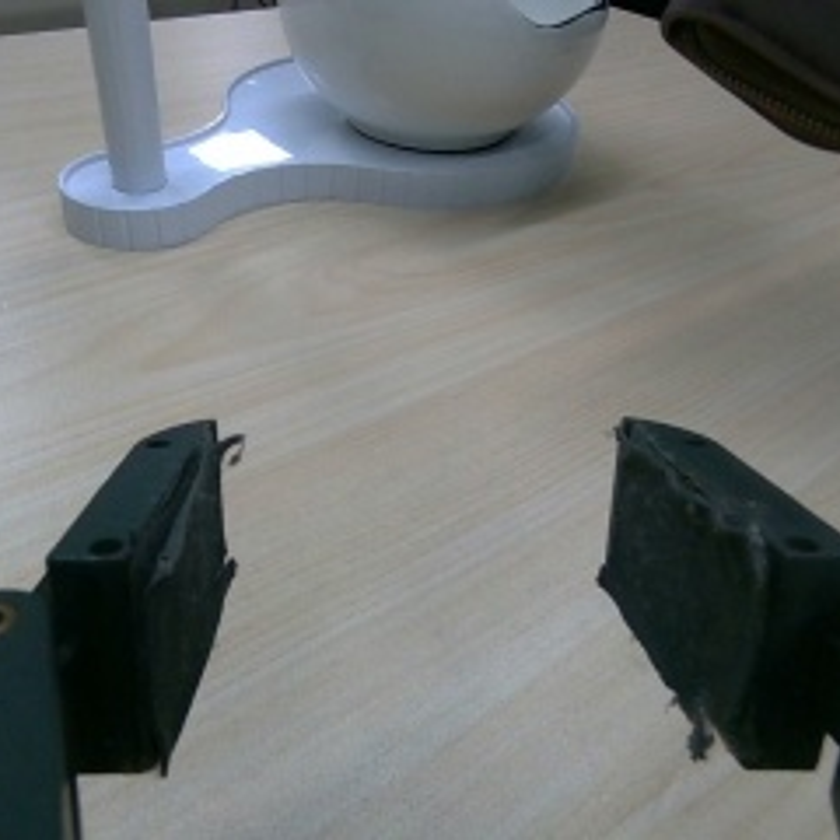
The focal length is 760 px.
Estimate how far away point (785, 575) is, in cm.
6.9
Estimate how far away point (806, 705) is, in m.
0.072
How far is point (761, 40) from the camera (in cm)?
19.1
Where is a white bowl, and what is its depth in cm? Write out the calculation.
Position in the image: (439, 71)
Edges: (306, 75), (579, 75)
Apparent size = 579 - 306 = 273 px
Actual size ≈ 10.7 cm
Depth = focal length · actual size / apparent size = 760 · 10.7 / 273 = 29.8 cm
